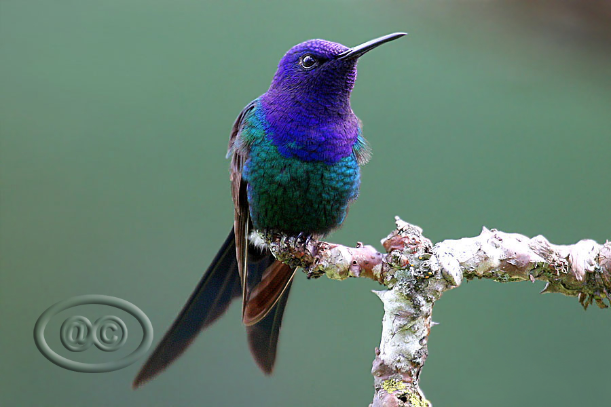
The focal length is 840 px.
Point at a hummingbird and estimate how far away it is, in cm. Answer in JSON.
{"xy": [280, 192], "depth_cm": 25.6}
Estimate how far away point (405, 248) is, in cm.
21.6
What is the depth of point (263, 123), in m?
0.259
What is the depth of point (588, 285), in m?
0.227
